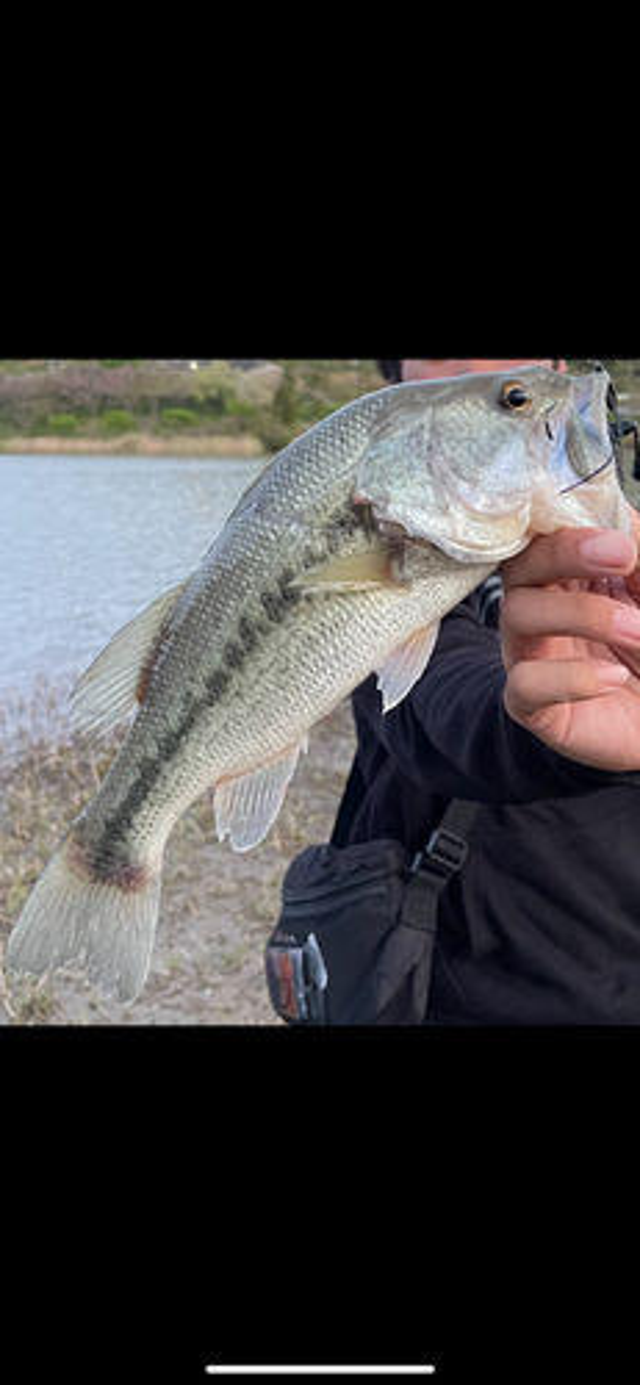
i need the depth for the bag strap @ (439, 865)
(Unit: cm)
66.7 cm
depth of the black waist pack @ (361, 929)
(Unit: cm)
69.6 cm
